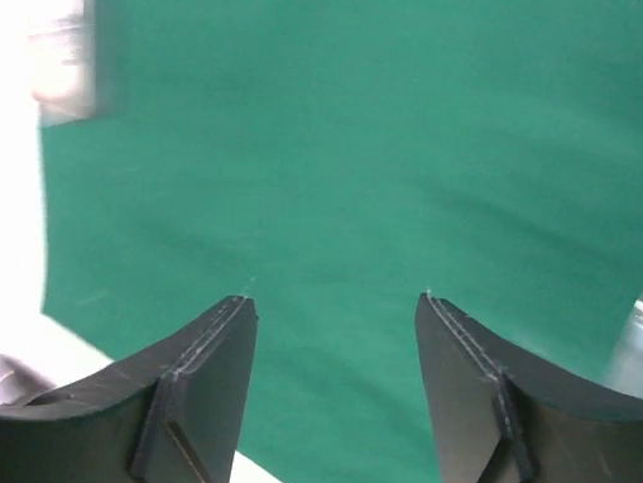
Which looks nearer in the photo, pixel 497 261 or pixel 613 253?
pixel 613 253

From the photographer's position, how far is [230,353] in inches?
4.76

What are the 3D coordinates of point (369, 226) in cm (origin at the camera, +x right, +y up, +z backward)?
(3.1, 0.9, -32.3)

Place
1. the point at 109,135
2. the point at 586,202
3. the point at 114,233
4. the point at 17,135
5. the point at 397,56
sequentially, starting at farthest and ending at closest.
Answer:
the point at 17,135
the point at 114,233
the point at 109,135
the point at 397,56
the point at 586,202

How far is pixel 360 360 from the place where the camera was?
358 millimetres

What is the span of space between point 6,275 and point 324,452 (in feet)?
1.464

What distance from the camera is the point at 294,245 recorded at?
35.8 cm

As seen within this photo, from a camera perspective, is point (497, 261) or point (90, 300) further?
point (90, 300)

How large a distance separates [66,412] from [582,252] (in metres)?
0.262

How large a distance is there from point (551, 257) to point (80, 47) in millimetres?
395

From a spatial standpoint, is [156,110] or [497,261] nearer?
[497,261]

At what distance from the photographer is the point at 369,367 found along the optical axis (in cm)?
35.5

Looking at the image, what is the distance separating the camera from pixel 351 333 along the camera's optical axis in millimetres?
355

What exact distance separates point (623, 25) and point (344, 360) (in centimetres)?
26.5

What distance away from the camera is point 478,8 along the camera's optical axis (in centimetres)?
25.2

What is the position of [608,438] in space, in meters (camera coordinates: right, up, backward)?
(0.027, -0.018, -0.046)

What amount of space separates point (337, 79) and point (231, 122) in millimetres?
92

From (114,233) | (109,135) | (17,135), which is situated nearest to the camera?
(109,135)

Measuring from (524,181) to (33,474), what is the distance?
0.262 m

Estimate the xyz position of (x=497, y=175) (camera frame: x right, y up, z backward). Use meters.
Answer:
(0.097, 0.037, -0.272)

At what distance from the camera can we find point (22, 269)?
0.578 meters

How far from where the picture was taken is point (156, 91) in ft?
1.266

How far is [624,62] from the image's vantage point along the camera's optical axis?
226mm
